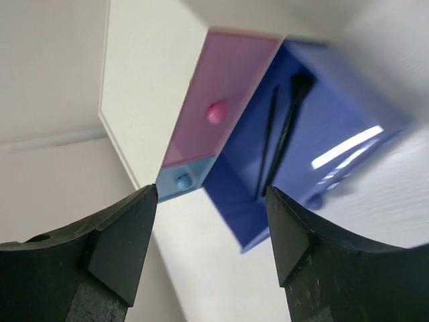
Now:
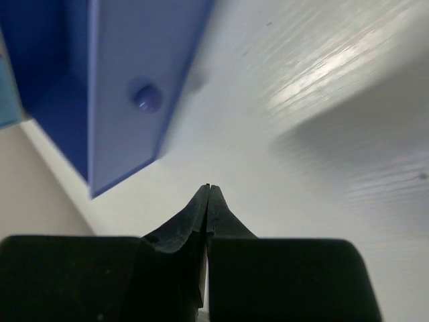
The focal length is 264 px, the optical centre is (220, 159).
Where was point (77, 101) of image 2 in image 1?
[225, 177]
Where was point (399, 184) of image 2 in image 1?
out of view
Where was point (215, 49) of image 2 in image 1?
[361, 175]
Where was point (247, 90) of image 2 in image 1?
[381, 205]
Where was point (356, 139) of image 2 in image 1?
out of view
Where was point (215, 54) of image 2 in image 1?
[360, 178]
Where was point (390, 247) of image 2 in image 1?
out of view
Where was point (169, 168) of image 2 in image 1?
hidden
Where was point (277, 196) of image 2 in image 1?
hidden
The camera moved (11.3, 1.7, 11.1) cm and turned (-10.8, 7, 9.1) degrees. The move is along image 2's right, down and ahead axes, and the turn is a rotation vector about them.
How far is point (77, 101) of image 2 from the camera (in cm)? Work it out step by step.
Same point in image 1: (225, 177)
Lens distortion: small
Corrected for the turn = (225, 177) rotated by (10.8, -7, -9.1) degrees = (191, 129)
Shift in x = 191 - 77 = 114 px
Pixels from centre = 191 - 220 = -29 px
Depth = (focal length * move right - pixels from centre * move ahead) / shift = (264 * 11.3 - (-29) * 11.1) / 114 = (2983.2 - (-321.9)) / 114 = 3305.1 / 114 = 29.0 cm
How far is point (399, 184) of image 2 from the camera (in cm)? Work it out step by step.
Same point in image 1: out of view, so can't triangulate
Estimated depth ~ 13.6 cm
